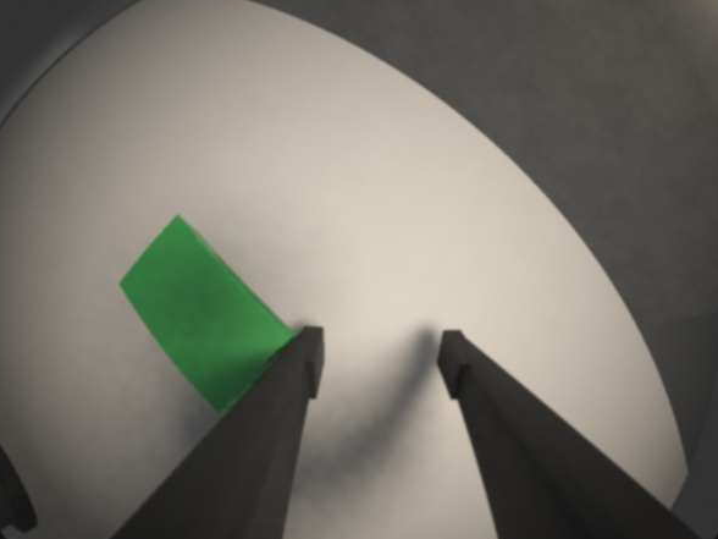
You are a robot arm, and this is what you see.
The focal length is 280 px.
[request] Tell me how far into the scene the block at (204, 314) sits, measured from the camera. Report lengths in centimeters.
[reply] 8.7 cm.
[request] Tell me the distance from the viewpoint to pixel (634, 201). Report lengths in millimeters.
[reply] 303 mm.
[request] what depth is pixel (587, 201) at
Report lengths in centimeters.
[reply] 39.2 cm.
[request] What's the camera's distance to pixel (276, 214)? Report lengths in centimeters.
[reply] 12.3 cm.
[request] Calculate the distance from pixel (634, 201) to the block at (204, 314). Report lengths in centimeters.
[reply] 58.8 cm.
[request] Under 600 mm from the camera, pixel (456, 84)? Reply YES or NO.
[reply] YES.
